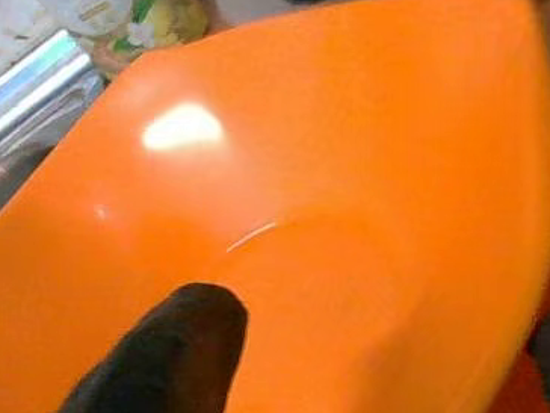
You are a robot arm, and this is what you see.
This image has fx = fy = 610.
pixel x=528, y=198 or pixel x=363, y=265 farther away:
pixel x=363, y=265
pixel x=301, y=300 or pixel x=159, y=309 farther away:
pixel x=301, y=300
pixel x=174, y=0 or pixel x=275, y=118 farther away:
pixel x=174, y=0
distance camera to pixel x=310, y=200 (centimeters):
20.9
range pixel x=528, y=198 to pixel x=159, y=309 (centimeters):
6.8
